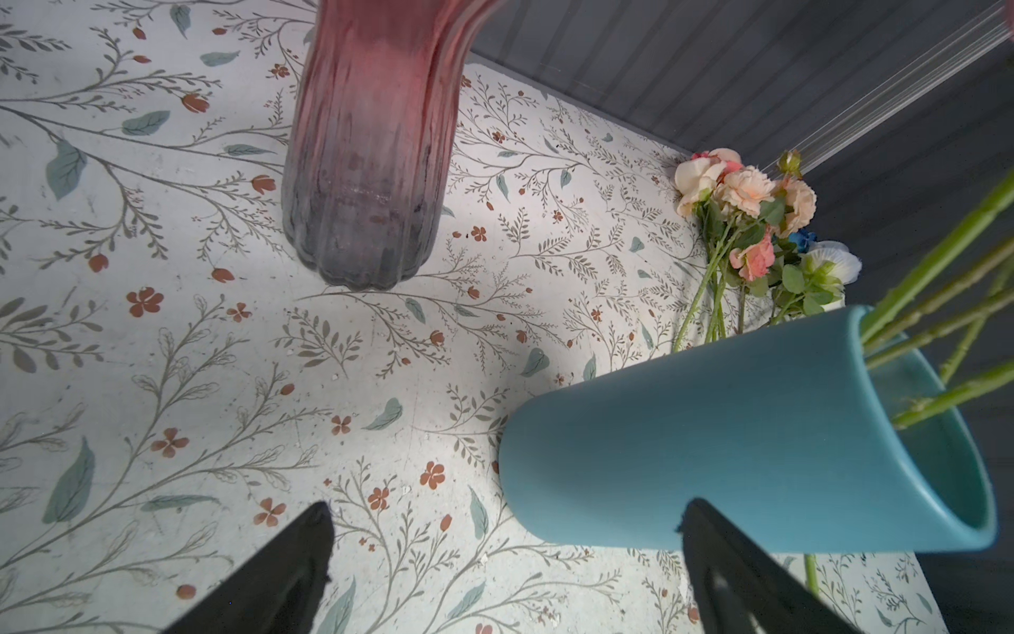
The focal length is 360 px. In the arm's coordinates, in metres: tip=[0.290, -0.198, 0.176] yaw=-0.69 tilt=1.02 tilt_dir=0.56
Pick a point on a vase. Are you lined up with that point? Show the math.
Vase: pixel (364, 179)
Spot straight below the gripper: (392, 516)
Offset right in the image ≈ -0.055 m
Offset up in the image ≈ 0.142 m
Image right, in the arm's axes = (cos(yaw), sin(yaw)) = (cos(-0.69), sin(-0.69)) = (0.771, -0.637)
Image up, in the arm's axes = (-sin(yaw), cos(yaw)) = (0.637, 0.771)
Move = offset right × image right + offset up × image up = -0.055 × (0.771, -0.637) + 0.142 × (0.637, 0.771) = (0.048, 0.145) m
Goal = tip + move = (0.290, -0.198) + (0.048, 0.145) = (0.338, -0.053) m
Distance to move = √(0.048² + 0.145²) = 0.153 m
Lined up (within 0.02 m)? 0.153 ≥ 0.02, so no
